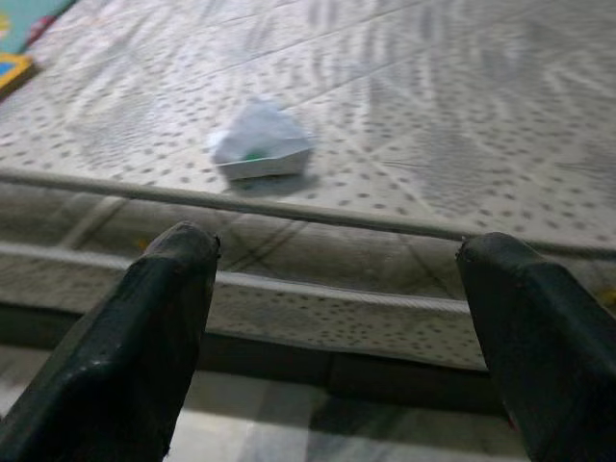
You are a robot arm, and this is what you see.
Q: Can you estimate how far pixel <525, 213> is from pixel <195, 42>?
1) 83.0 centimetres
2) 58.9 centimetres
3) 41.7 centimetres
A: 3
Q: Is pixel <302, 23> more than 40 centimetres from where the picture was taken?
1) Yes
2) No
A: 1
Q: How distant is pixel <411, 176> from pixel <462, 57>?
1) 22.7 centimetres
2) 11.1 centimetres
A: 1
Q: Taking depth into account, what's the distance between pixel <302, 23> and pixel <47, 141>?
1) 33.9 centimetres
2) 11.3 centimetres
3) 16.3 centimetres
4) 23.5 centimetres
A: 1
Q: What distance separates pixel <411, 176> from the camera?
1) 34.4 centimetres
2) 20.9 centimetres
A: 1
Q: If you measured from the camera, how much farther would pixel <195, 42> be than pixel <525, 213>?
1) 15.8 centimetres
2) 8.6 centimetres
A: 1
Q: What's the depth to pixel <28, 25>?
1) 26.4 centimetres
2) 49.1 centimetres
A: 2
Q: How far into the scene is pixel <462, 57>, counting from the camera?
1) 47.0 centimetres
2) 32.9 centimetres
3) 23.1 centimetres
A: 1
